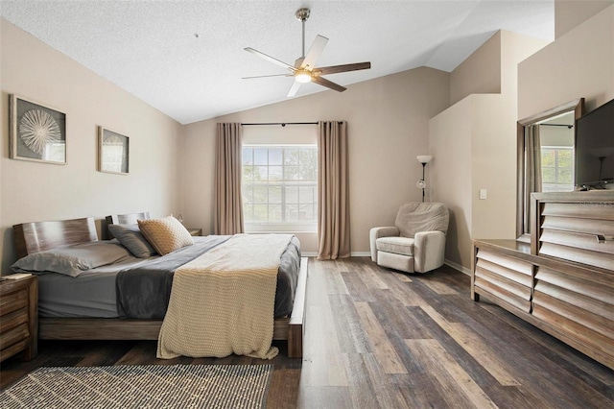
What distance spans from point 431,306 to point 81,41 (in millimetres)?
3973

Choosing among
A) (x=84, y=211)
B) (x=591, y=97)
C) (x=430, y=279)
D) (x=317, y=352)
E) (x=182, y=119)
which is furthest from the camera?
(x=182, y=119)

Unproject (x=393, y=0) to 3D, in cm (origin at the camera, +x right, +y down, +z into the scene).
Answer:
(88, -206, 306)

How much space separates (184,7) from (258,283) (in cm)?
228

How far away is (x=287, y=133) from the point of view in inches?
214

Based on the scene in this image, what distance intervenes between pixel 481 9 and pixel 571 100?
65.1 inches

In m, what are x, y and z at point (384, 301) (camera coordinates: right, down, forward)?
(0.78, 0.99, 3.07)

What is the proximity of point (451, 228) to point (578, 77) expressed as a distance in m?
2.54

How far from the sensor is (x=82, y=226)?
2.85 meters

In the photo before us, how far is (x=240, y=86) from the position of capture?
4.30m

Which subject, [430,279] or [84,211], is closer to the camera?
[84,211]

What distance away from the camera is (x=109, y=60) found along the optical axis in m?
2.96

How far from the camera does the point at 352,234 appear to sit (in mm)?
5391

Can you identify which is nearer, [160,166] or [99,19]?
[99,19]

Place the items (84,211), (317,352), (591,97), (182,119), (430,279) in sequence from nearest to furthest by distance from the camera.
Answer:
(317,352), (591,97), (84,211), (430,279), (182,119)

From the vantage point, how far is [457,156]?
14.4 feet

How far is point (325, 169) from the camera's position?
524 cm

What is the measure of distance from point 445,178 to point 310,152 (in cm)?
232

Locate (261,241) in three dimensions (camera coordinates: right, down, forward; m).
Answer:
(-0.51, 0.41, 3.39)

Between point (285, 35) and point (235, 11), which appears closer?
point (235, 11)

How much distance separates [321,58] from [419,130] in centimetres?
232

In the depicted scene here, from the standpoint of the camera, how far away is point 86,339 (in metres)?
2.09

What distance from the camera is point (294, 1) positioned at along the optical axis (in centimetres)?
271
